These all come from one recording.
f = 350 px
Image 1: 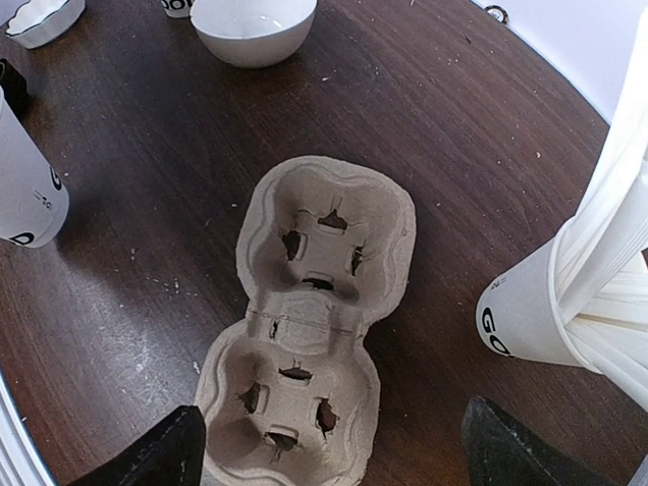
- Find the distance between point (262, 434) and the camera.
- About 20.5 centimetres
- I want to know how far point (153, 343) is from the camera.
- About 22.5 centimetres
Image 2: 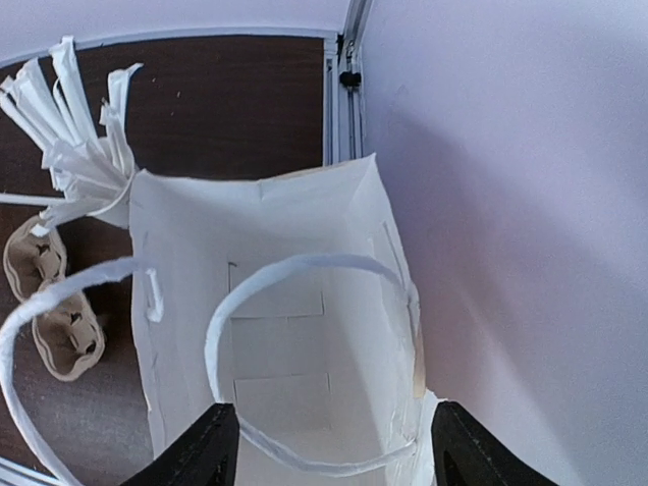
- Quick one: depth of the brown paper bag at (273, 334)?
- About 39.4 centimetres
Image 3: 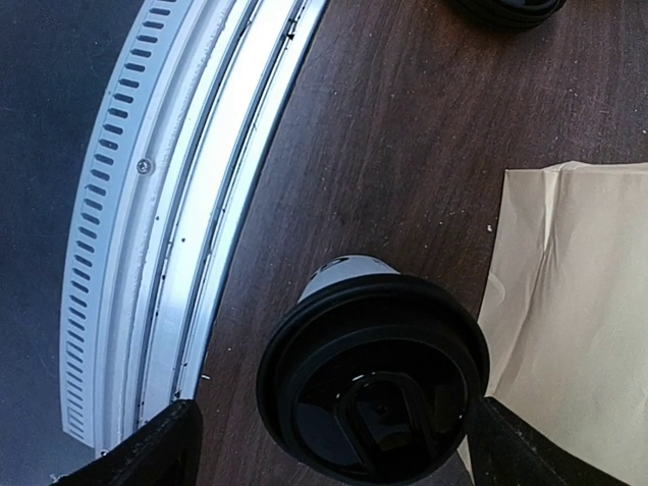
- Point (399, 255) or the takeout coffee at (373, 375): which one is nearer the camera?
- The takeout coffee at (373, 375)
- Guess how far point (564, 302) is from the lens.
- About 13.4 centimetres
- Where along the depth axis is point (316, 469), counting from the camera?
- About 10.9 centimetres
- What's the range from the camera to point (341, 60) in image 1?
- About 31.5 centimetres
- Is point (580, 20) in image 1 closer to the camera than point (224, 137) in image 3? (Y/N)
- N
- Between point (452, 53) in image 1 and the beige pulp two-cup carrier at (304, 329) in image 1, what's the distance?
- About 33.5 centimetres
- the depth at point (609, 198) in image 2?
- About 9.6 centimetres
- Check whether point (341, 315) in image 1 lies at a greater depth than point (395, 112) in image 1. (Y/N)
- N
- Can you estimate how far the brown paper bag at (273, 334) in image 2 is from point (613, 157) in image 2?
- About 37.1 centimetres
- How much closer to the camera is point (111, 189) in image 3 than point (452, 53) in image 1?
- 12.4 centimetres
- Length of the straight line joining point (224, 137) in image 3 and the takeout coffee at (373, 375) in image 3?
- About 16.8 centimetres
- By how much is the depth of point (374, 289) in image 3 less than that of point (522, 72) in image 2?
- 3.5 centimetres
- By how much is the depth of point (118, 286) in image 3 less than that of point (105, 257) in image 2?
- 17.0 centimetres
